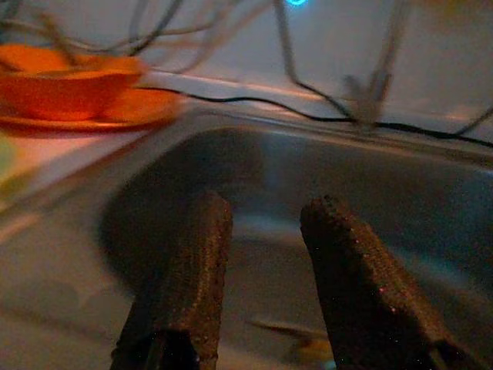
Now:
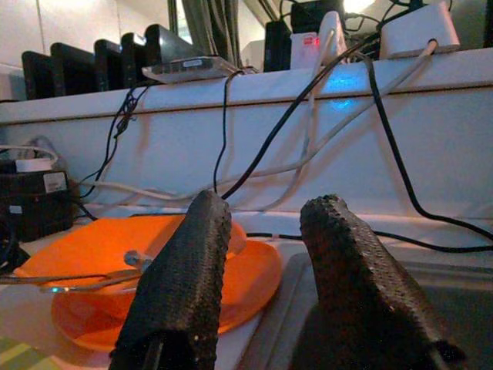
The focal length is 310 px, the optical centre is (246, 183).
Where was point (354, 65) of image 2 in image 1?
out of view
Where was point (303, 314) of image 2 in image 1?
[187, 138]
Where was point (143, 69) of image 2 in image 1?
out of view
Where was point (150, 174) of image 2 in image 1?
[69, 20]
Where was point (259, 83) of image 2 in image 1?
out of view
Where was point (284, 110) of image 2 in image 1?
out of view
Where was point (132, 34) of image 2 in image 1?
out of view
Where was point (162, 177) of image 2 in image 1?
[82, 26]
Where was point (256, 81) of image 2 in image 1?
out of view
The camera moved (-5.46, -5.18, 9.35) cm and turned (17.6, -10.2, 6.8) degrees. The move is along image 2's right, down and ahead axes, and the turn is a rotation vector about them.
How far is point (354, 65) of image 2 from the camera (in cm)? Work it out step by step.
In image 1: out of view, so can't triangulate
Estimated depth ≈ 37.3 cm
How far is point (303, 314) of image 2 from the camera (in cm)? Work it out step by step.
In image 1: (187, 138)
Lens distortion: small
Corrected for the turn = (187, 138) rotated by (-17.6, 10.2, -6.8) degrees = (244, 238)
Parallax in y = 238 - 314 = -76 px
Pixels from centre = 238 - 183 = 55 px
Depth = (focal length · move down - pixels from centre · move ahead) / parallax = (310 · (-5.18) - 55 · 9.35) / (-76) = (-1605.8 - 514.25) / (-76) = -2120.05 / (-76) = 27.9 cm
